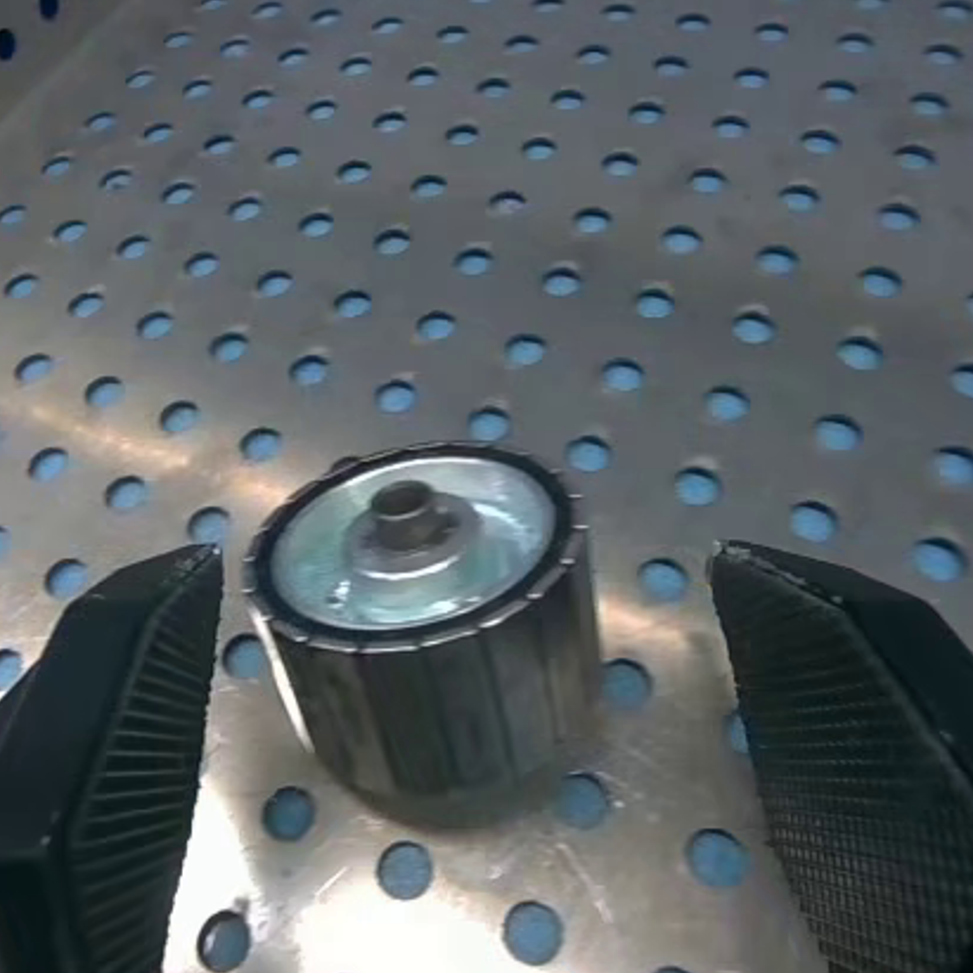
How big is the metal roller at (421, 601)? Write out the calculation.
Physical size ~ 4.5 cm
Opposite edges: (404, 452), (446, 819)
Size in pixels = sqrt((446 - 404)**2 + (819 - 452)**2) = 369 px
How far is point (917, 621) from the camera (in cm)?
7.7
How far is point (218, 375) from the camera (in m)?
0.161
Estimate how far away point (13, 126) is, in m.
0.212
